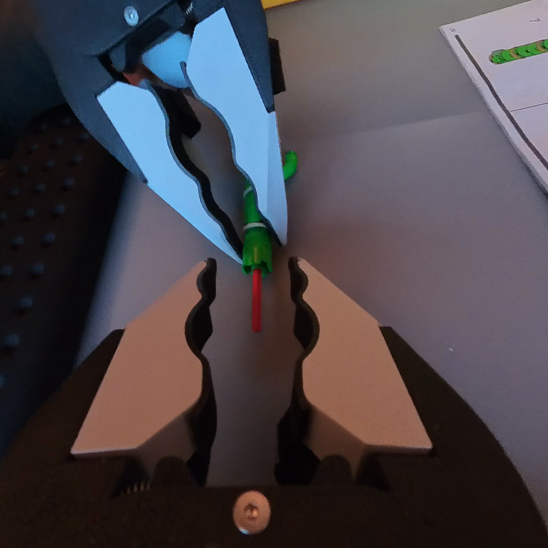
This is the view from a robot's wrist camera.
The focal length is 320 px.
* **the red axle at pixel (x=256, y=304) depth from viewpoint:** 6.1 in
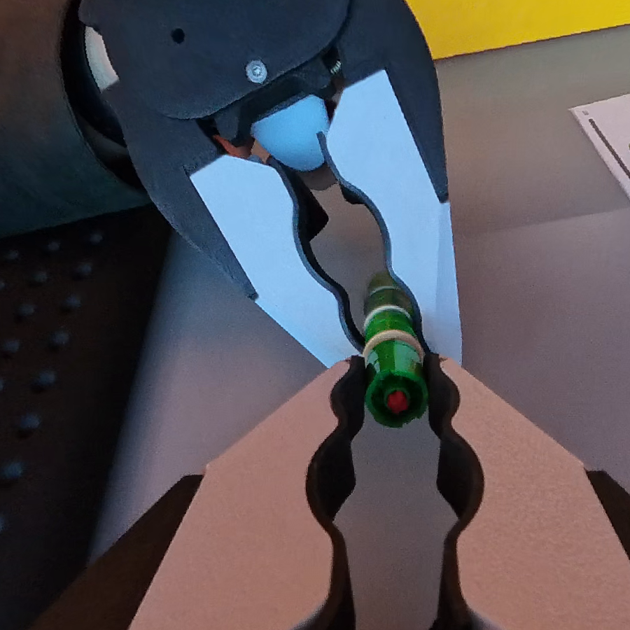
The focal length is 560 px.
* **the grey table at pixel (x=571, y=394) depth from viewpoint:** 8.1 in
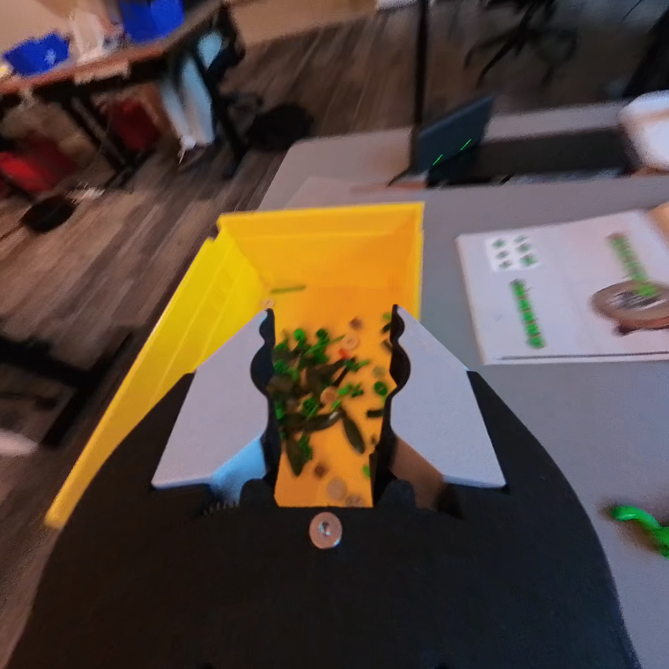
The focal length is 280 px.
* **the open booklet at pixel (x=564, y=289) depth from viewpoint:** 11.4 in
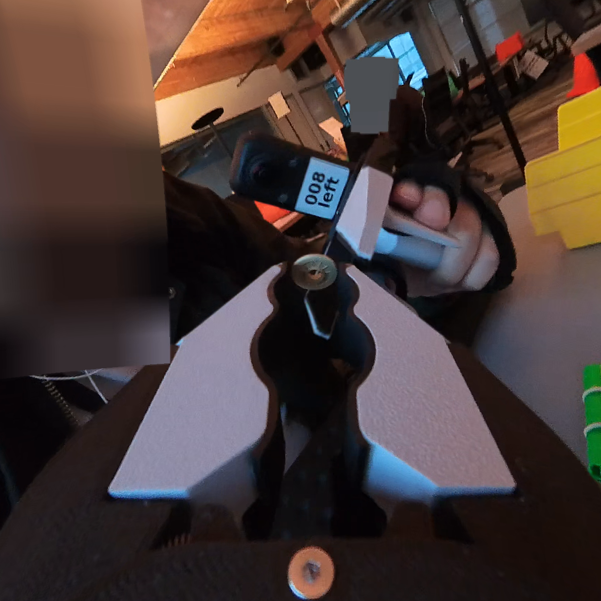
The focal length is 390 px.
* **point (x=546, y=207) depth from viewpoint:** 14.2 in
